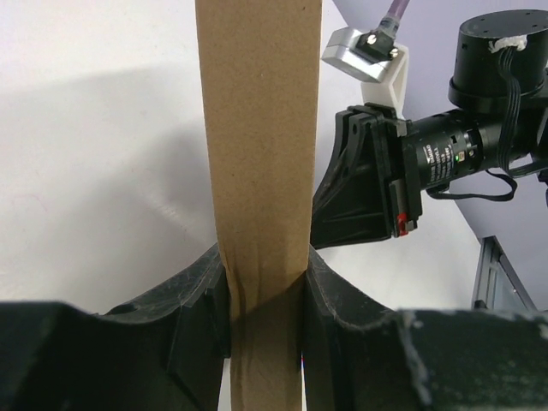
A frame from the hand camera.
> Between the point at (513, 294) and the thin kraft paper box @ (257, 128), what's closest to the camera?
The thin kraft paper box @ (257, 128).
> What's the depth to the point at (418, 176)?
24.5 centimetres.
> Let me know the depth of the point at (359, 287).
36.8 centimetres.
> The point at (214, 138) and the point at (110, 156): which is further from the camera?
The point at (110, 156).
> Which of the point at (368, 22) and the point at (56, 126) is at the front, depth-wise?
The point at (56, 126).
> I need the actual distance from the point at (110, 156) to the thin kraft paper box @ (257, 128), not the on-screen one.
18.6 centimetres.
